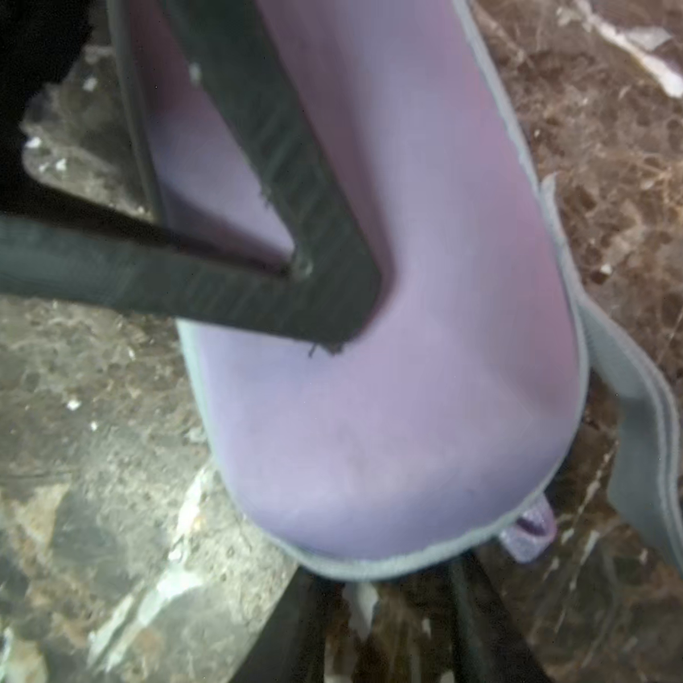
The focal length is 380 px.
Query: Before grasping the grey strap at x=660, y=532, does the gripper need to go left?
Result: No.
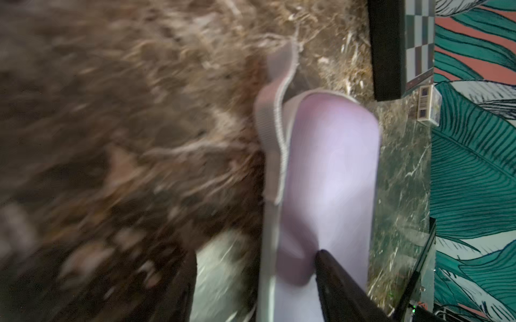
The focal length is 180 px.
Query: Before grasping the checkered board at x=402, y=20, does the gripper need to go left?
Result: No.
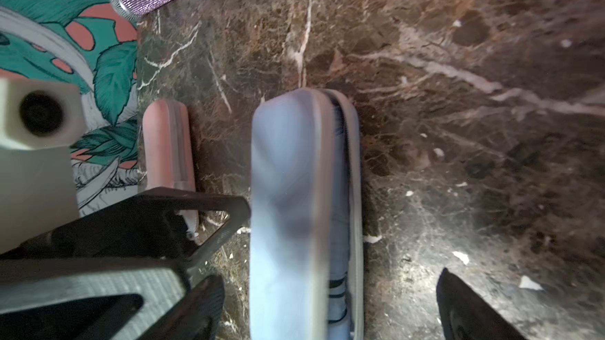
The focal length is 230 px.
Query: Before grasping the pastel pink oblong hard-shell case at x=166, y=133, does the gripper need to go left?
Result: Yes.
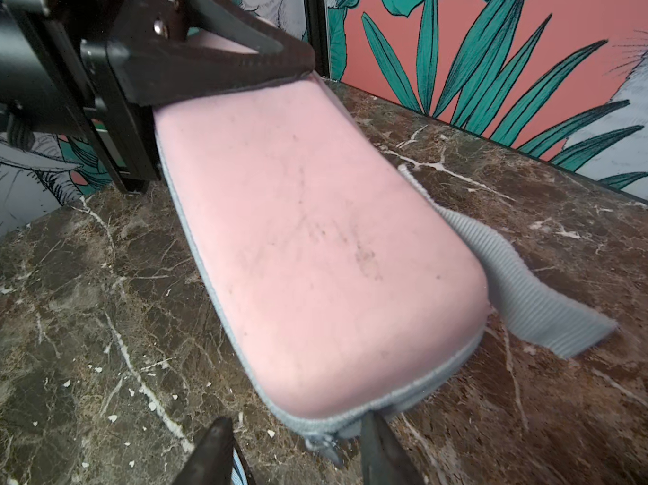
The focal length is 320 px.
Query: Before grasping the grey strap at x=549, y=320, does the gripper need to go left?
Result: No.
